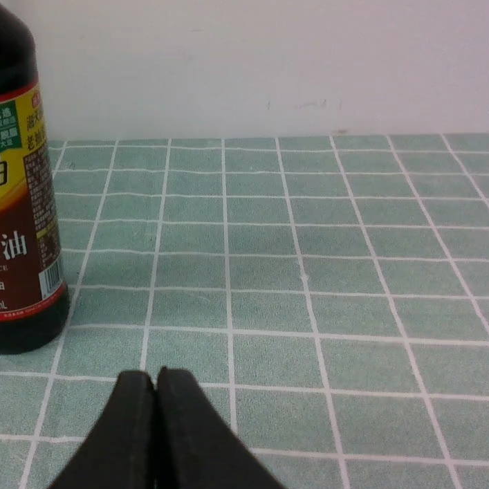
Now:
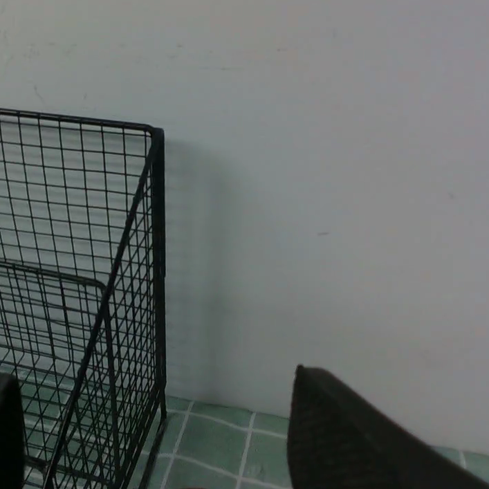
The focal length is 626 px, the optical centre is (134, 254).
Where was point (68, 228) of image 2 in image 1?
out of view
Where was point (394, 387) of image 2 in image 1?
[159, 87]
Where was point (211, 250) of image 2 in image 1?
out of view
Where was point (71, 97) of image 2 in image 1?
out of view
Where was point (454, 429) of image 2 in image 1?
[210, 120]
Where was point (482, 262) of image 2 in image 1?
out of view
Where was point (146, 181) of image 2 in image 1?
out of view
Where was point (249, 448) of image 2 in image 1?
[58, 159]
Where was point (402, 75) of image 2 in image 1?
out of view
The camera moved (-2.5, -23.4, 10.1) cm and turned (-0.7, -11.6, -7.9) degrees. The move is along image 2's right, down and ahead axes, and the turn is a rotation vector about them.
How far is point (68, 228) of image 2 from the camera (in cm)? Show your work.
Same point in image 1: out of view, so can't triangulate
Estimated depth ≈ 42.4 cm
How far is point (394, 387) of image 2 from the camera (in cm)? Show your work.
Same point in image 1: (159, 87)
Lens distortion: small
Without the rotation = (159, 87) rotated by (0.7, 11.6, 7.9) degrees = (313, 87)
Disparity in y = 87 - 387 = -300 px
Pixels from centre = 87 - 254 = -167 px
Depth = (focal length * move down - pixels from centre * move ahead) / disparity = (626 * (-23.4) - (-167) * 10.1) / (-300) = (-14648.4 - (-1686.7)) / (-300) = -12961.7 / (-300) = 43.2 cm
